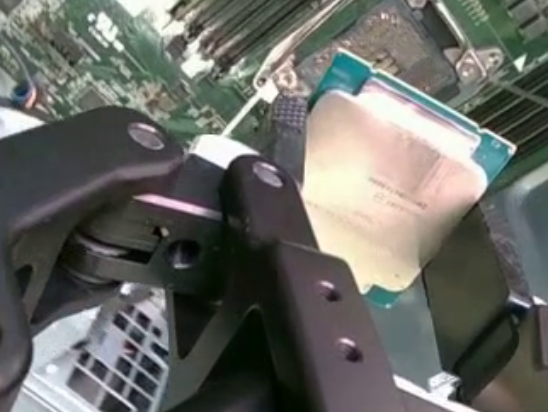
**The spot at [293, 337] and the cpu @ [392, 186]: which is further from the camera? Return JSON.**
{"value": "cpu @ [392, 186]"}

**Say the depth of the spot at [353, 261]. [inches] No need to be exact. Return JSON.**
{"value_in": 6}

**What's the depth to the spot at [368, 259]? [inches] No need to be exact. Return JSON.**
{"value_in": 6}

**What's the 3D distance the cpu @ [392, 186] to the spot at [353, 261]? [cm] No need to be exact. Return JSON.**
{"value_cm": 2}

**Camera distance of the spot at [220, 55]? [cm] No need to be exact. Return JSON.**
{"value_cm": 32}

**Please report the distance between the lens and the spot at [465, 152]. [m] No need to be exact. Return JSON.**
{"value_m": 0.14}

